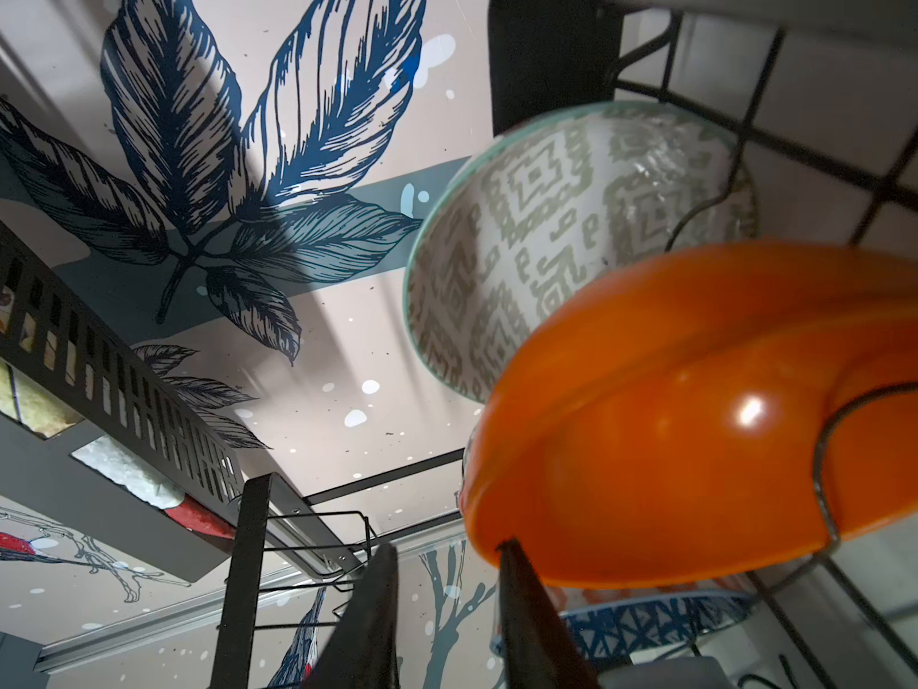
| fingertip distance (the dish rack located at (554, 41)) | 6 in. |
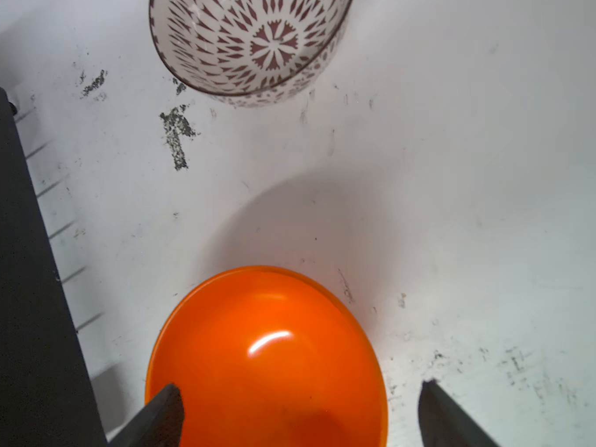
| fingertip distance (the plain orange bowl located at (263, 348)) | 3 in. |
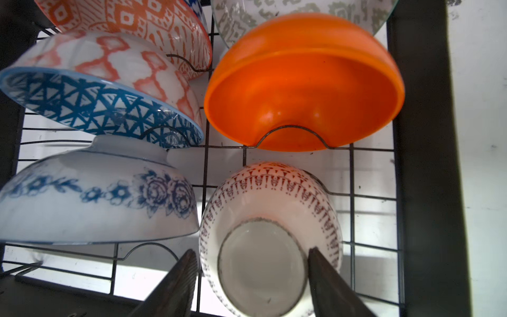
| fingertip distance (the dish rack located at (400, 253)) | 6 in. |
